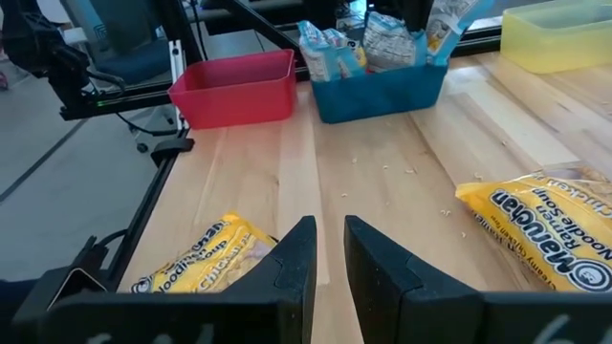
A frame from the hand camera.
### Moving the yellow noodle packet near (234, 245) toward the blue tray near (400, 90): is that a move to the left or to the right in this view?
right

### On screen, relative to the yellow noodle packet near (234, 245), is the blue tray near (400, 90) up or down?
up

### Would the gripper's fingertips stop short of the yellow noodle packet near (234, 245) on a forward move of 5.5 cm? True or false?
true

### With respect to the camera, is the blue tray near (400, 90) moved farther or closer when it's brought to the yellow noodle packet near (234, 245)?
closer

